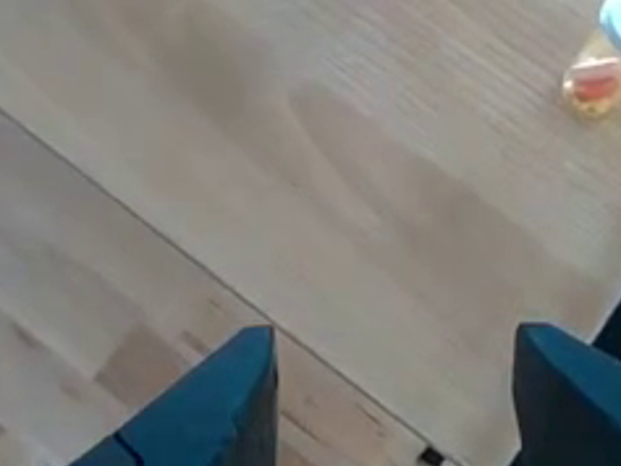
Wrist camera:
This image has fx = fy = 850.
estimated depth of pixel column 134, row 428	77mm
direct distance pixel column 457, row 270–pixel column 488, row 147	48mm
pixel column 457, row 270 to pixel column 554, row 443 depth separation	210mm
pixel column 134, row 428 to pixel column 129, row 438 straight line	3mm
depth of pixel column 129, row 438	74mm
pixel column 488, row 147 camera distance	311mm
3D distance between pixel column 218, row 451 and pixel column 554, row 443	39mm
